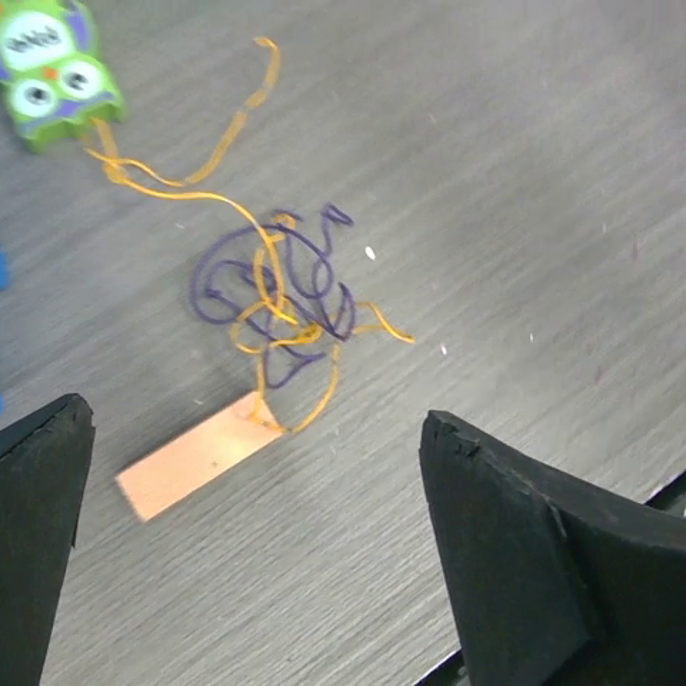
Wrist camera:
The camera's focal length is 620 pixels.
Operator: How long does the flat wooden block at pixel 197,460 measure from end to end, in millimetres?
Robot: Roughly 75 mm
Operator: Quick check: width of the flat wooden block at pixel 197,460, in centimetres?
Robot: Roughly 2.5 cm
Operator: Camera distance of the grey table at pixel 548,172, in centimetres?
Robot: Roughly 33.3 cm
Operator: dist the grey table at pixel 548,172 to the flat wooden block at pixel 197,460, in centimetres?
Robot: Roughly 24.1 cm
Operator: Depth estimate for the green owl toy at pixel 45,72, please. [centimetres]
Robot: Roughly 28.0 cm
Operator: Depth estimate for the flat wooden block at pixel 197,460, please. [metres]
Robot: Roughly 0.280 m
